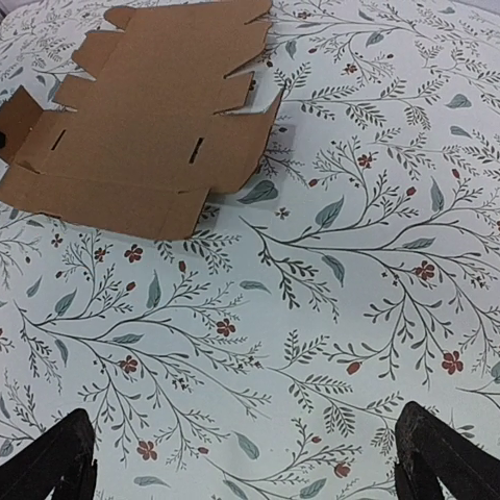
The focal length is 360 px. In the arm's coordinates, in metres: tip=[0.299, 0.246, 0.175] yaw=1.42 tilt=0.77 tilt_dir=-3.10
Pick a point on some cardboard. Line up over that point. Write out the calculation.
Cardboard: at (128, 161)
Going straight down, the gripper lands at: (284, 387)
Gap right in the picture ≈ -0.138 m
Gap up in the picture ≈ 0.206 m
Picture right, in the arm's axes = (cos(yaw), sin(yaw)) = (cos(1.42), sin(1.42)) = (0.150, 0.989)
Picture up, in the arm's axes = (-sin(yaw), cos(yaw)) = (-0.989, 0.150)
Move = gap right × picture right + gap up × picture up = -0.138 × (0.150, 0.989) + 0.206 × (-0.989, 0.150) = (-0.224, -0.106) m
New position = tip + move = (0.299, 0.246) + (-0.224, -0.106) = (0.075, 0.140) m
Distance to move = √((-0.224)² + (-0.106)²) = 0.248 m
Lined up before moving (within 0.02 m)? 0.248 ≥ 0.02, so no
